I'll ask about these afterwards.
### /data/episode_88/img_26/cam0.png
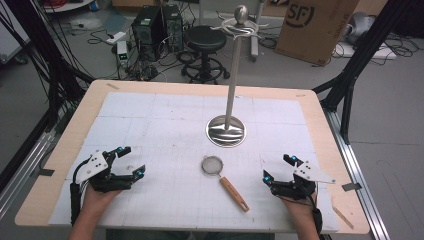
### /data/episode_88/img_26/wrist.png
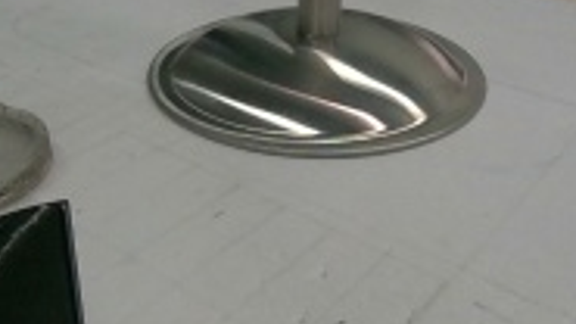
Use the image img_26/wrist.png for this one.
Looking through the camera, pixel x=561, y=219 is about 8 inches away.
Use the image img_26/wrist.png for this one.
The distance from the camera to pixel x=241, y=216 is 8 inches.
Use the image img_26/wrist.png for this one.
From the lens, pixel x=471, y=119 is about 11 inches away.
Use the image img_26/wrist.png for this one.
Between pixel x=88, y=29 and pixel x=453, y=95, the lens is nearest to pixel x=453, y=95.
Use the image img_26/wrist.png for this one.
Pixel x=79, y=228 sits 8 inches from the camera.
